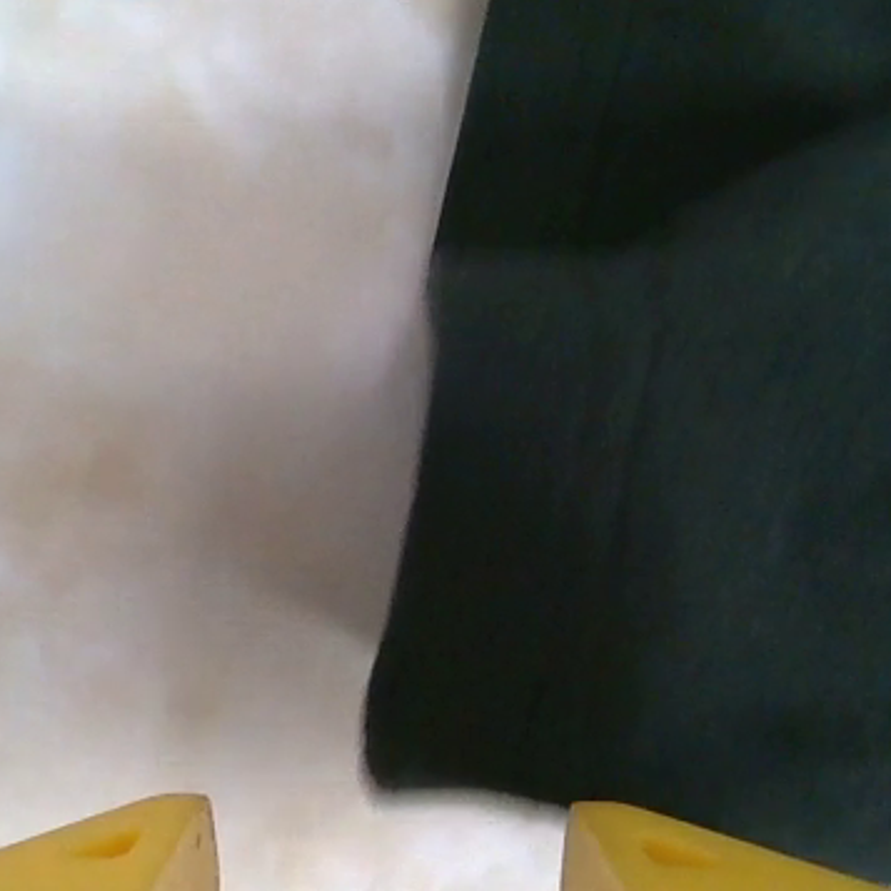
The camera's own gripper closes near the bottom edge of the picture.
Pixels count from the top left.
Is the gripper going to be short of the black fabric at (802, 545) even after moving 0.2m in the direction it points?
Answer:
nope
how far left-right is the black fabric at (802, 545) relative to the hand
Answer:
Probably 66mm to the right.
